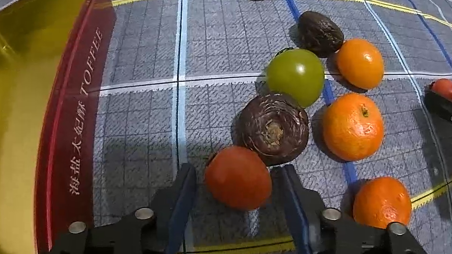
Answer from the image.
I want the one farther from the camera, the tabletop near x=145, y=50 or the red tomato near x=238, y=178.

The tabletop is farther.

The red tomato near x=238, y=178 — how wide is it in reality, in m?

The red tomato near x=238, y=178: about 0.034 m.

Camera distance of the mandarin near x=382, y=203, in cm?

Approximately 9.5 cm.

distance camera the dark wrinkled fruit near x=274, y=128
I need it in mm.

It's roughly 118 mm from the lens.

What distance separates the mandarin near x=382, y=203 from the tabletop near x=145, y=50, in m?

Roughly 0.189 m.

